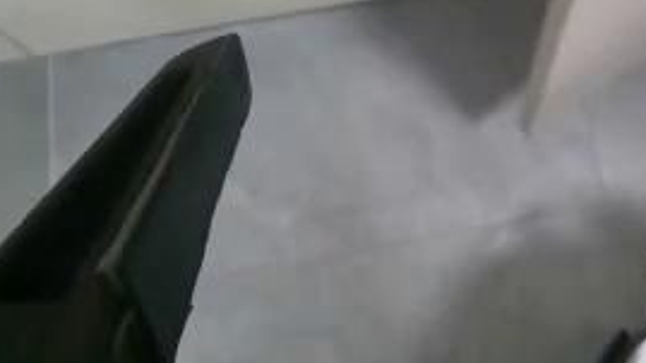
Quick one: depth of the point at (272, 248) (millimetres)? No need to be exact.
=> 825 millimeters
How far is the point at (61, 1) from where the picture was taken (millimetres)? No need to be exact.
=> 684 millimeters
What's the distance from my viewpoint to the point at (267, 30) (millimetres)? No need to be exact.
=> 872 millimeters
Give me the depth of the point at (450, 49). I need it in millimetres. No need to be exact.
=> 844 millimeters
